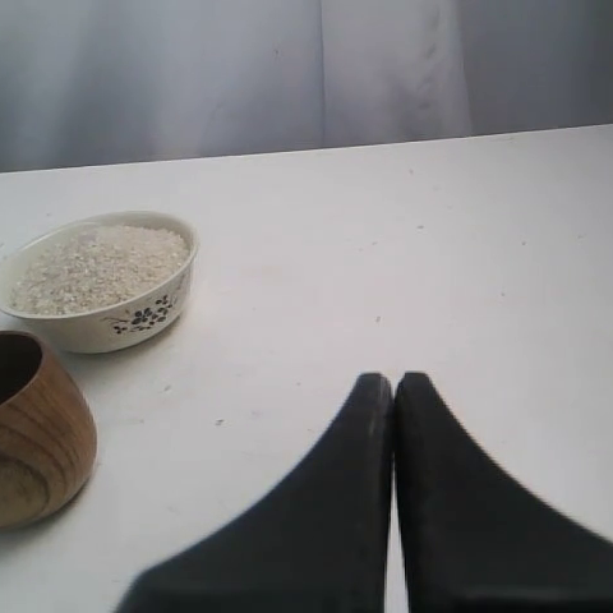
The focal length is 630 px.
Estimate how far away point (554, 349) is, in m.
0.39
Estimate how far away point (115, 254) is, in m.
0.42
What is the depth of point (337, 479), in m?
0.08
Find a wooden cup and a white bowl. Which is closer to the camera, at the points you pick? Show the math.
Wooden cup: at (27, 436), depth ≈ 28.1 cm
White bowl: at (97, 313), depth ≈ 36.8 cm
Comparison: 28.1 < 36.8
Answer: wooden cup
